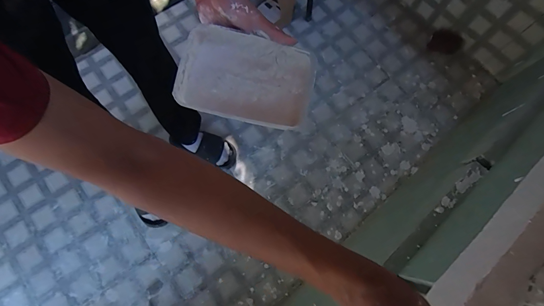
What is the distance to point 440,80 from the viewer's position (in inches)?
50.58

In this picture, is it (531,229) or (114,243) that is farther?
(114,243)

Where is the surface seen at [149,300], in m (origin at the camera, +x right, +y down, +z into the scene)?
(-0.423, 0.507, 1.044)

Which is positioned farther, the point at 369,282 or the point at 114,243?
the point at 114,243

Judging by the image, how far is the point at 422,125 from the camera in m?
1.250

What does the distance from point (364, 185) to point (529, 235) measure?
0.834 m

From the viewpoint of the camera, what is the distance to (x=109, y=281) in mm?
1054

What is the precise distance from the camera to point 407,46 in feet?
4.378

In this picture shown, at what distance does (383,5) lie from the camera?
4.469ft

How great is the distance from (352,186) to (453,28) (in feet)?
2.608

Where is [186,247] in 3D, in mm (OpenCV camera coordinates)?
(-308, 340, 1093)

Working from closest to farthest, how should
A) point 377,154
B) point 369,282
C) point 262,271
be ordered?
point 369,282
point 262,271
point 377,154

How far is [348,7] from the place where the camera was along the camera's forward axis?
1.350 m

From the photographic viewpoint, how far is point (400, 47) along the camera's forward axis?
132.5cm

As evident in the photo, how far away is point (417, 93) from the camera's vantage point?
4.160 ft

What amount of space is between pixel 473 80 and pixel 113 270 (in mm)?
1593

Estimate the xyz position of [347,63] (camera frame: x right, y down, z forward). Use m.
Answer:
(0.327, -0.386, 1.310)

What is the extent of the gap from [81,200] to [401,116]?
4.239 ft

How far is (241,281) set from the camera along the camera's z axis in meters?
1.066

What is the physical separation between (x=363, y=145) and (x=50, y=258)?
1223 mm

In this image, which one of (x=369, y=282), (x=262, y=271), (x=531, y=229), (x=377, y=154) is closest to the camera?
(x=369, y=282)

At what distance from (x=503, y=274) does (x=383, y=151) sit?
91.8cm

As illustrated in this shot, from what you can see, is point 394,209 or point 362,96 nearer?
point 394,209
